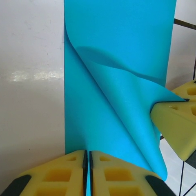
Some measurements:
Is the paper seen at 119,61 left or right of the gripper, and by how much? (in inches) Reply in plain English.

In the left-right direction, the paper seen at 119,61 is displaced from the claw by 0.8 inches to the right.

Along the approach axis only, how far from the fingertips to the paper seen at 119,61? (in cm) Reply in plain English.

Along the tool axis, the paper seen at 119,61 sits beyond the tool tip by 3.2 centimeters.

